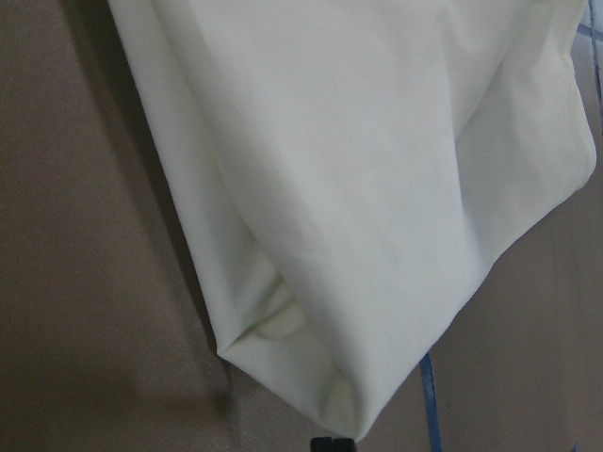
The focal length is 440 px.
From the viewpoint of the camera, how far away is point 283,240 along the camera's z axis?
147 mm

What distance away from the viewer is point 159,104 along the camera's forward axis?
0.480 ft

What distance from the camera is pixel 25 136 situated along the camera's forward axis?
0.123 m

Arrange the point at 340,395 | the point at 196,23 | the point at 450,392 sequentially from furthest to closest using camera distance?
the point at 450,392 → the point at 340,395 → the point at 196,23

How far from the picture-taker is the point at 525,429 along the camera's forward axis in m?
0.334

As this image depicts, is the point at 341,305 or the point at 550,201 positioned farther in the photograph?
the point at 550,201

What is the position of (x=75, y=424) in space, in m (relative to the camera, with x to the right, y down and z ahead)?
(-0.068, 0.059, 0.131)

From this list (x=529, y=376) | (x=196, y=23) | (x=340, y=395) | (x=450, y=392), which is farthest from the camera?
(x=529, y=376)

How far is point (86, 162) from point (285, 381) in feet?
0.335

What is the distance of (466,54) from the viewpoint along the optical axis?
24.2 cm

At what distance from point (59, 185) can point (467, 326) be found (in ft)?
0.816

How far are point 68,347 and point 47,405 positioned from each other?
1.7cm

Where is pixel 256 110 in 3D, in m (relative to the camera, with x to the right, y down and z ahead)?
(-0.015, -0.038, 0.142)

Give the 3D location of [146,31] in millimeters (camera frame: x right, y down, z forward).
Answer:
(-50, -63, 140)

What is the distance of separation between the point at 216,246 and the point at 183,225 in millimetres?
15

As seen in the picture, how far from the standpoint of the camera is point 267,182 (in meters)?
0.144

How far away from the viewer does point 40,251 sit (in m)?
0.125

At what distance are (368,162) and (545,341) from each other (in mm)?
286

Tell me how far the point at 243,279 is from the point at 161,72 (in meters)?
0.078

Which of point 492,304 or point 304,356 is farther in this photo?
point 492,304

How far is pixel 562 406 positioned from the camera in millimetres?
387

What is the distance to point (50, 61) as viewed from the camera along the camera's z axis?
128 mm

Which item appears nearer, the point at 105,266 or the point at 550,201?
the point at 105,266
